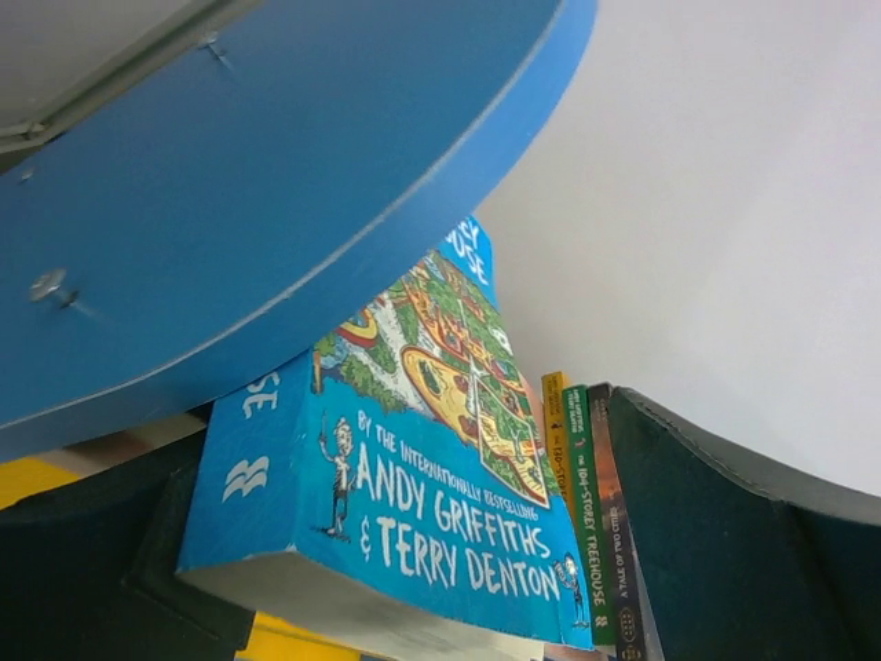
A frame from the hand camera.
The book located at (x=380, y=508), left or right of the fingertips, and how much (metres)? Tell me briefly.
Around 0.012 m to the left.
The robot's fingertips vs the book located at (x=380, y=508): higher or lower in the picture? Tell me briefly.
The robot's fingertips are higher in the picture.
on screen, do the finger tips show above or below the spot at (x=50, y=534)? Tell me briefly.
In the picture, the finger tips are above the spot at (x=50, y=534).
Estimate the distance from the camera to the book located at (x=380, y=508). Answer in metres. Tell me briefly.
The camera is 0.092 m from the book located at (x=380, y=508).
